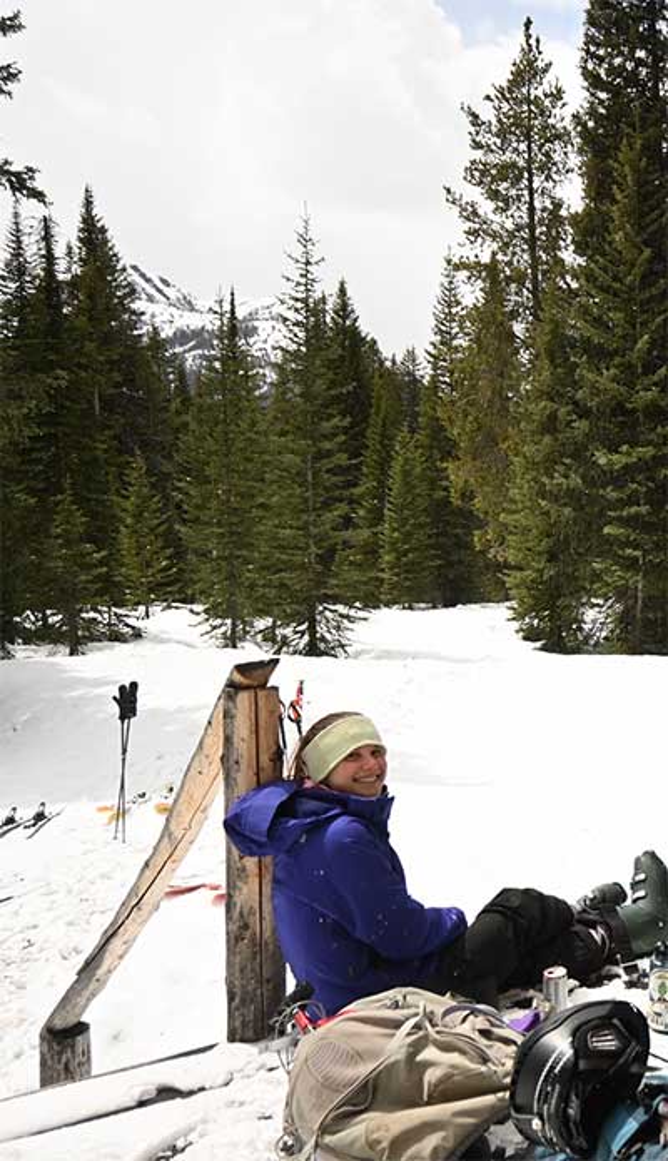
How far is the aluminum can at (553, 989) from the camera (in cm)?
343.8
